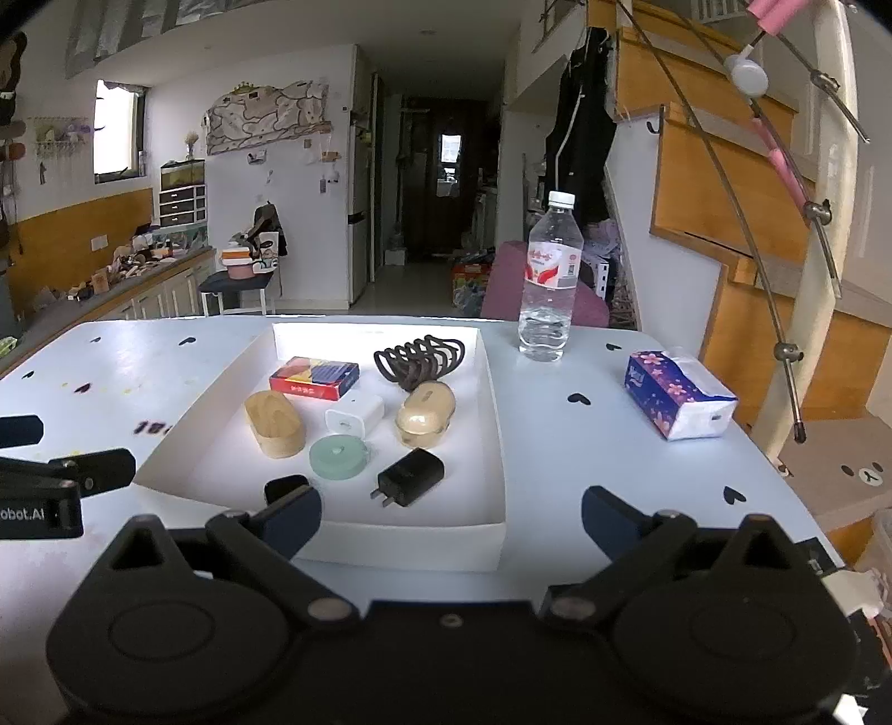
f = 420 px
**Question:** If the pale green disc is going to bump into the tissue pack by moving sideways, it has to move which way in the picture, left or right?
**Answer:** Right.

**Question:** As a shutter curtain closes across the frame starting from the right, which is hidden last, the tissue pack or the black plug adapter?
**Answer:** The black plug adapter.

